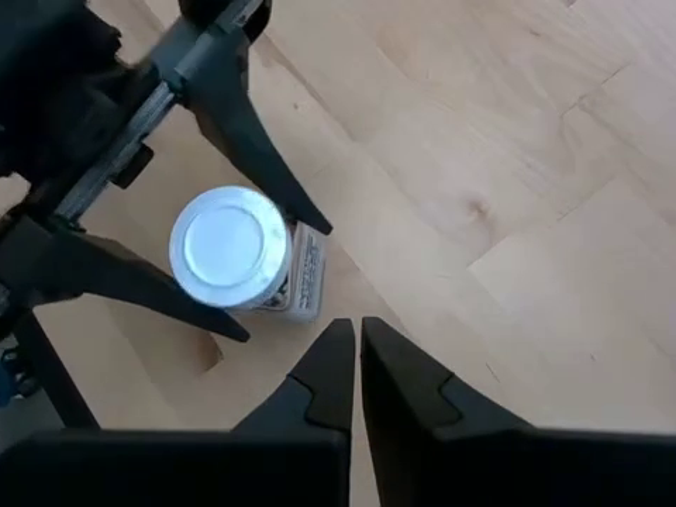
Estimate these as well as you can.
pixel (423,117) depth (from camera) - 27.0 cm
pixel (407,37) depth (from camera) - 27.8 cm
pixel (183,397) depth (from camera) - 26.5 cm
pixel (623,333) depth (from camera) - 24.0 cm
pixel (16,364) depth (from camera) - 100.9 cm
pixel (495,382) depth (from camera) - 24.5 cm
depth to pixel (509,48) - 26.9 cm
